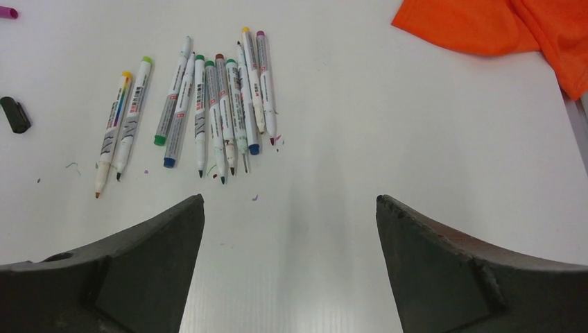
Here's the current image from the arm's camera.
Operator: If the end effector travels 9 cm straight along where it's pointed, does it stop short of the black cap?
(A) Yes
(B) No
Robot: A
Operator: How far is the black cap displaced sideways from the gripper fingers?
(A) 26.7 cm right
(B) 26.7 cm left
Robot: B
